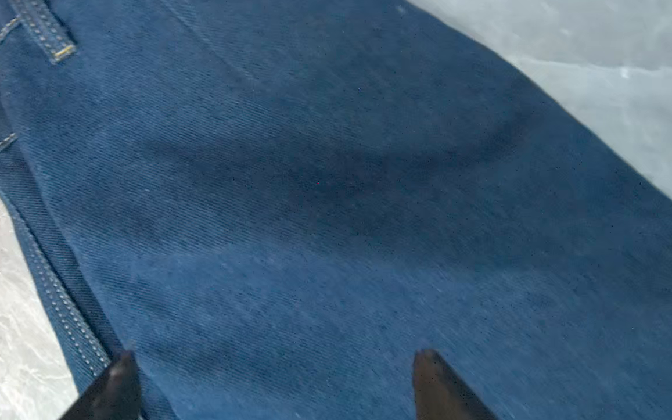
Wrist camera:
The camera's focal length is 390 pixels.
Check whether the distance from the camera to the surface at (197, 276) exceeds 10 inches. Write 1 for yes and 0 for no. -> 0
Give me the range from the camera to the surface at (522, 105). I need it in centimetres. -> That's 16.3 centimetres.
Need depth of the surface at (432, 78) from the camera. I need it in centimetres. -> Roughly 16.1 centimetres from the viewpoint.
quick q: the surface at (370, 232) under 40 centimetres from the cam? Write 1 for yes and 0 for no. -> 1
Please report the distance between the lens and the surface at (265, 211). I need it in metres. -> The camera is 0.156 metres from the surface at (265, 211).
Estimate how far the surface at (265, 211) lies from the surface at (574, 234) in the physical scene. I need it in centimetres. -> Best guess: 11.6 centimetres.
